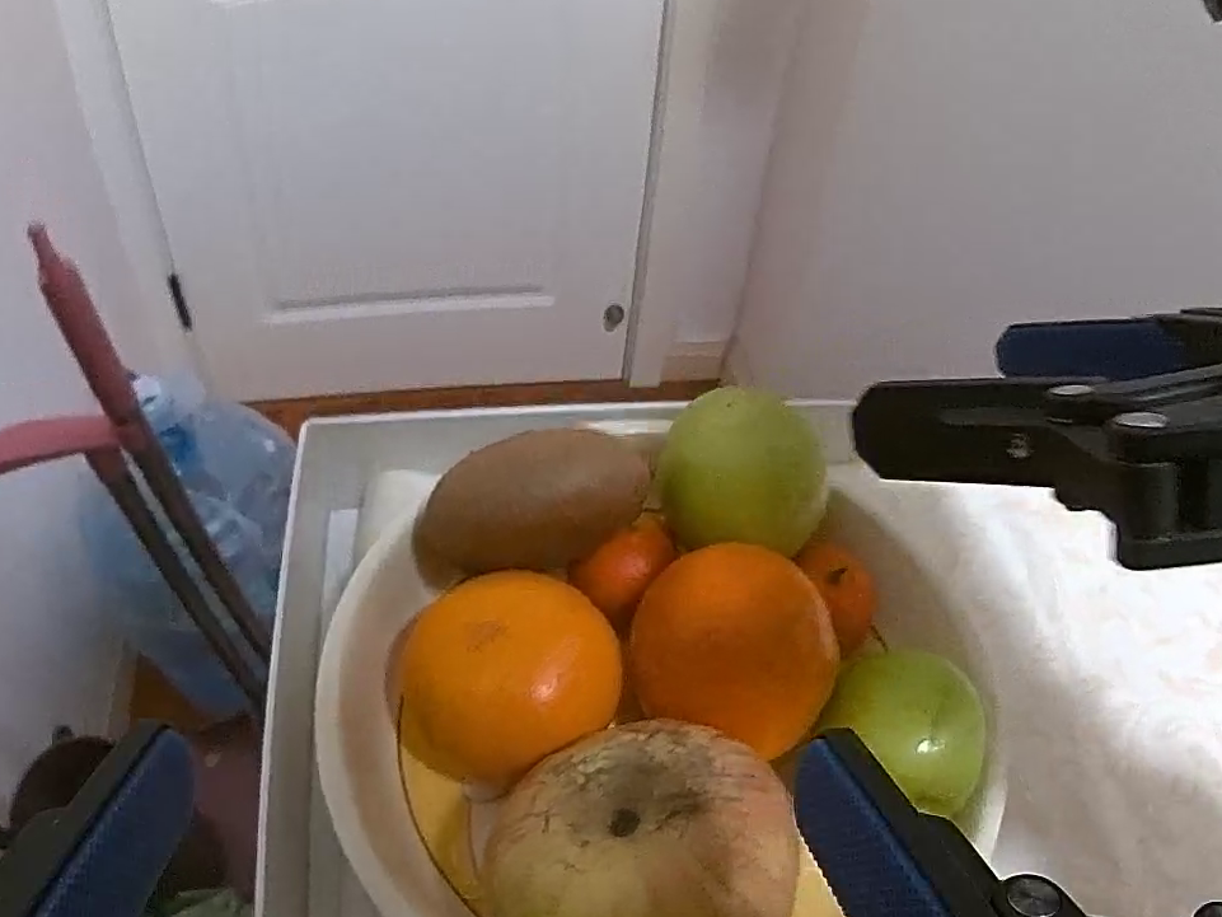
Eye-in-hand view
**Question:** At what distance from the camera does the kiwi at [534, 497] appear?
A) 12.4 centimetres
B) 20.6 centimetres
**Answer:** B

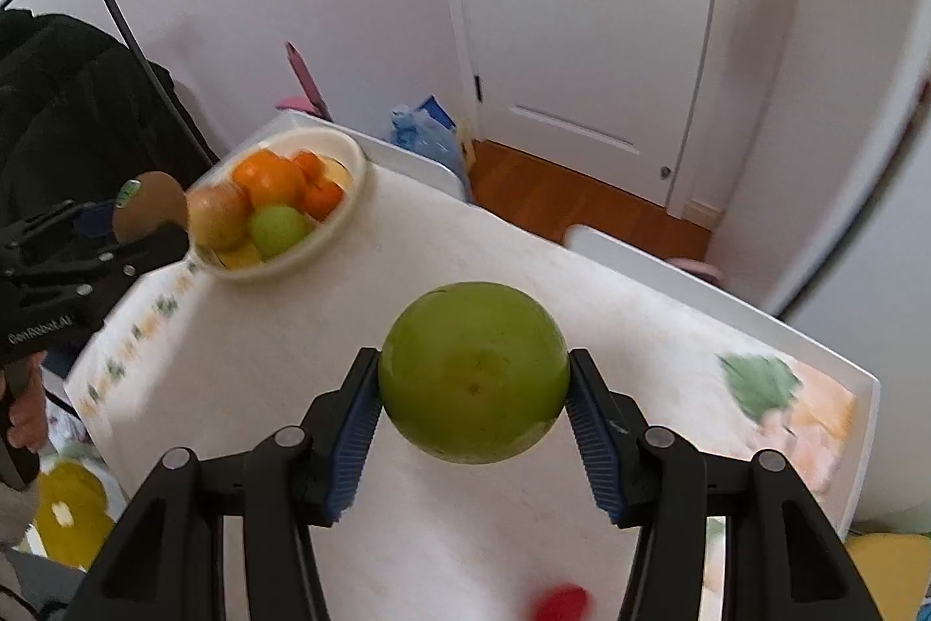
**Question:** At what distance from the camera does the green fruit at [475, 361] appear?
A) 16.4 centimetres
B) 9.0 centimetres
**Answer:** B

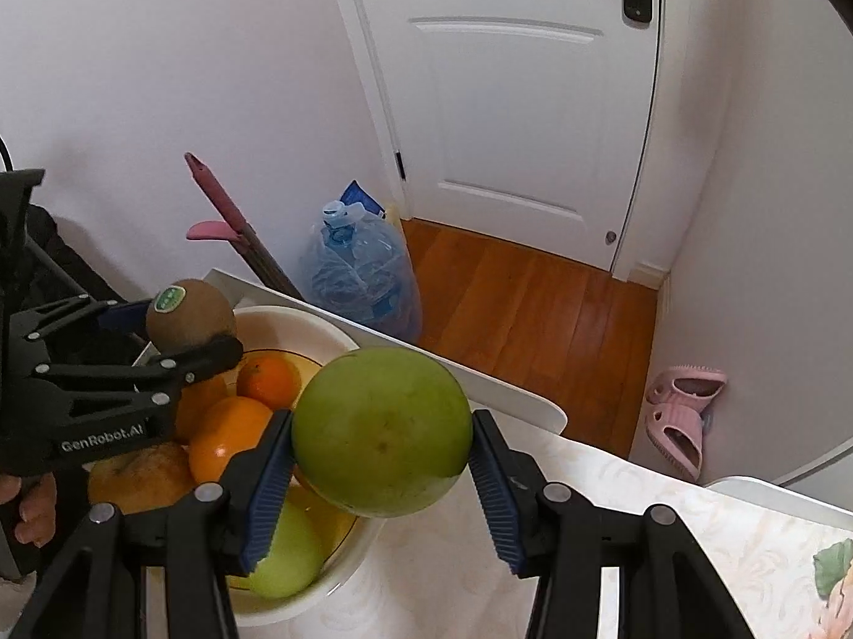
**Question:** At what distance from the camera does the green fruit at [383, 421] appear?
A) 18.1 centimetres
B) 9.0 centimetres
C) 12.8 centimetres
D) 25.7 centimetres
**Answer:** B

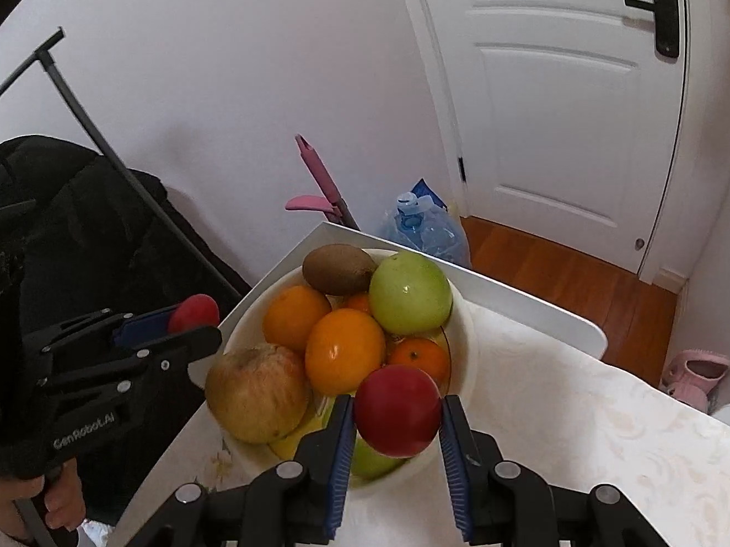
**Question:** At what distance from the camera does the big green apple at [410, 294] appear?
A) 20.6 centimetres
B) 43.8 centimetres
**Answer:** A

